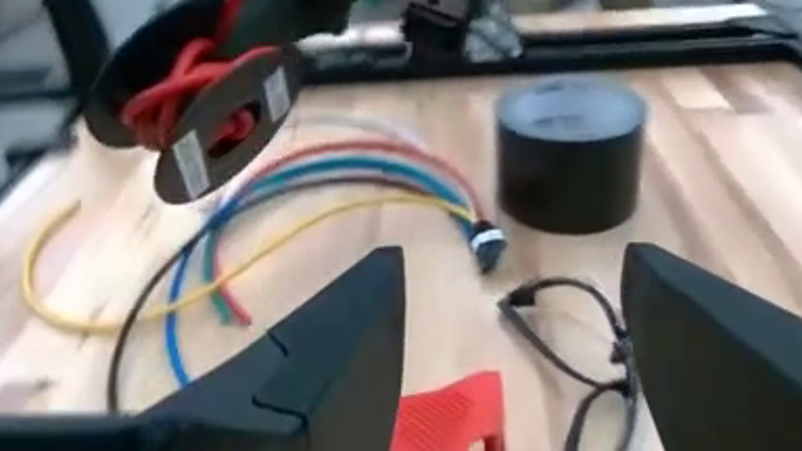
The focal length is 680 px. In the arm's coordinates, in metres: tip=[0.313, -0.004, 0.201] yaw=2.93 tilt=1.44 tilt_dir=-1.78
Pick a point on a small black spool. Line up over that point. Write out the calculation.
Small black spool: pixel (567, 117)
Spot straight below the gripper: below the image
Error right in the image ≈ 0.066 m
Error up in the image ≈ 0.329 m
Image right, in the arm's axes = (cos(yaw), sin(yaw)) = (cos(2.93), sin(2.93)) = (-0.978, 0.210)
Image up, in the arm's axes = (-sin(yaw), cos(yaw)) = (-0.210, -0.978)
Move = error right × image right + error up × image up = 0.066 × (-0.978, 0.210) + 0.329 × (-0.210, -0.978) = (-0.134, -0.308) m
Target = tip + move = (0.313, -0.004) + (-0.134, -0.308) = (0.179, -0.312) m
Distance to move = √((-0.134)² + (-0.308)²) = 0.336 m
Lined up before the move (within 0.02 m)? 0.336 ≥ 0.02, so no
